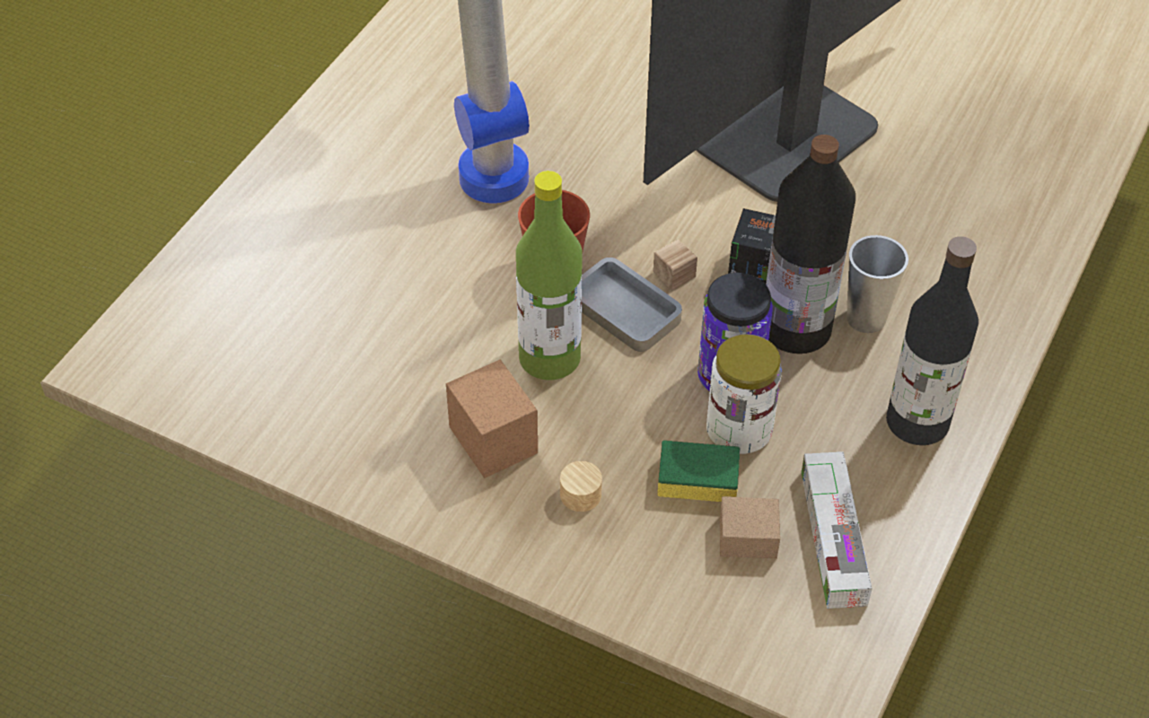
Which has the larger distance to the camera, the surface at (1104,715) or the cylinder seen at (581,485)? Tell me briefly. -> Farther: the surface at (1104,715)
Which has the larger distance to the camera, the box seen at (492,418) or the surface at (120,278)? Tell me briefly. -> Farther: the surface at (120,278)
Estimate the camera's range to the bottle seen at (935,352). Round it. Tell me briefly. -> Approximately 6 ft.
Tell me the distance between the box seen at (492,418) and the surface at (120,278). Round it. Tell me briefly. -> Approximately 5 ft.
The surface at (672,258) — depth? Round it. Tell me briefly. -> Roughly 7 ft.
